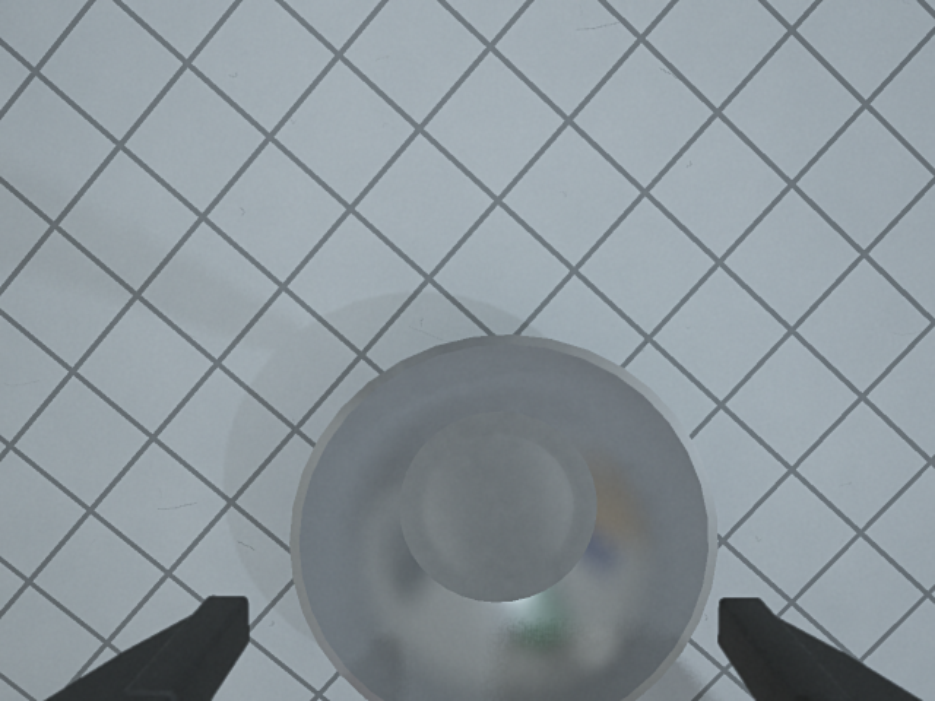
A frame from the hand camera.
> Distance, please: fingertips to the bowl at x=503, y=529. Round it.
Measured at the fingertips, my distance to the bowl is 14 centimetres.
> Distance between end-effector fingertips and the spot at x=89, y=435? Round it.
The distance separating the spot at x=89, y=435 from the fingertips is 20 centimetres.
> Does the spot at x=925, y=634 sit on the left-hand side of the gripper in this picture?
No
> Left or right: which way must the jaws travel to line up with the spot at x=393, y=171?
Relative to my fingers, the spot at x=393, y=171 is on my left.
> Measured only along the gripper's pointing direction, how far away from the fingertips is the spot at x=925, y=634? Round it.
Moving straight along its axis, the tool tip reaches the level of the spot at x=925, y=634 after 15 centimetres.
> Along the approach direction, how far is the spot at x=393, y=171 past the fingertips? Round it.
Counting only the direction the gripper points, the spot at x=393, y=171 is ahead of the jaw tips by 13 centimetres.
